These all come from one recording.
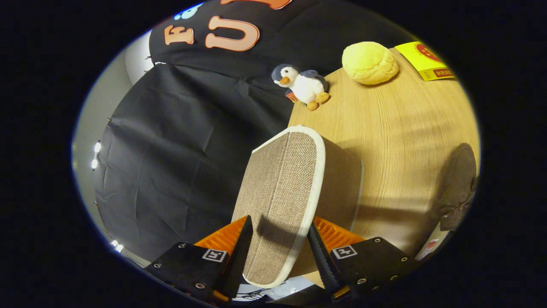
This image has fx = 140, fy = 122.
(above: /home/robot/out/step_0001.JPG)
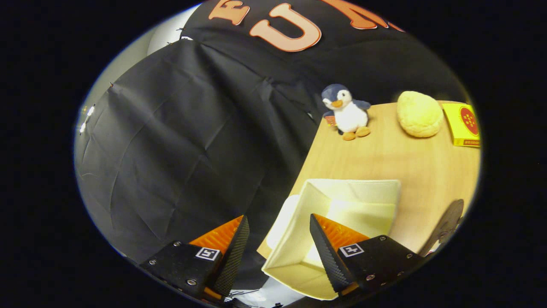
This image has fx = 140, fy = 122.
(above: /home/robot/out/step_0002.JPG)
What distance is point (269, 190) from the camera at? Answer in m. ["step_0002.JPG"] 0.846 m
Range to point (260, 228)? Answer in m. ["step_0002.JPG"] 0.783 m
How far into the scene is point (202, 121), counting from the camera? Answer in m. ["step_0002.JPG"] 0.641 m
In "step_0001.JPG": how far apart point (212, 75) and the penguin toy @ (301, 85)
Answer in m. 0.720 m
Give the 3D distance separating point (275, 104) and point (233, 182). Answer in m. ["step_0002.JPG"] 0.589 m
